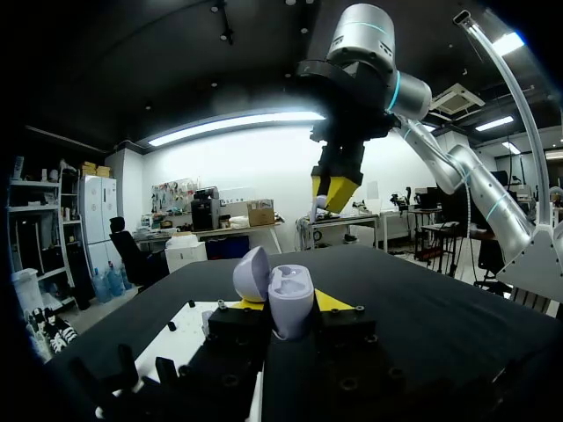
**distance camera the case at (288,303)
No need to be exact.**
0.08 m

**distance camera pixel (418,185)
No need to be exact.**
3.19 m

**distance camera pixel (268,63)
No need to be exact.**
2.05 m

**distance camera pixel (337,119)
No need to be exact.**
0.18 m

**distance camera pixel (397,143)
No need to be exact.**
3.17 m

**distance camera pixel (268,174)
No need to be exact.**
3.04 m

